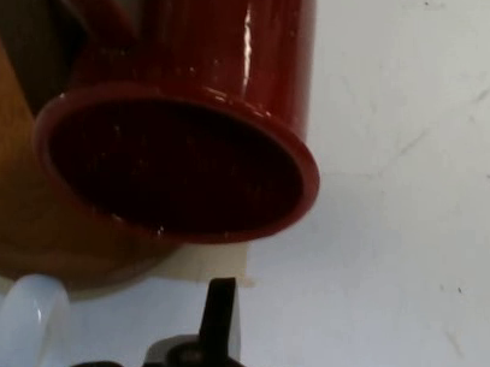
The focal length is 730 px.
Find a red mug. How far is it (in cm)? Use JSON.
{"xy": [173, 132], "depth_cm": 30.2}
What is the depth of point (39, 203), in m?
0.33
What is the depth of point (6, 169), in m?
0.33
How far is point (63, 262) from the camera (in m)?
0.32
